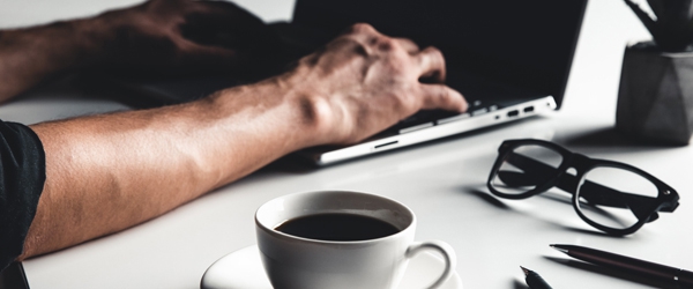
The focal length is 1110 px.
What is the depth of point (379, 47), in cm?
95.8
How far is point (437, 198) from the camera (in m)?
0.81
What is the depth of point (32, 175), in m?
0.68
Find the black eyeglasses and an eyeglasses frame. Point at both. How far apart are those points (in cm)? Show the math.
Black eyeglasses: at (581, 179), depth ≈ 80.4 cm
Eyeglasses frame: at (581, 171), depth ≈ 81.0 cm
Gap across the image ≈ 0.6 cm
Depth gap = 81.0 - 80.4 = 0.6 cm
Straight-line distance = sqrt(gap across the image^2 + depth gap^2) = sqrt(0.6^2 + 0.6^2) = 0.8 cm
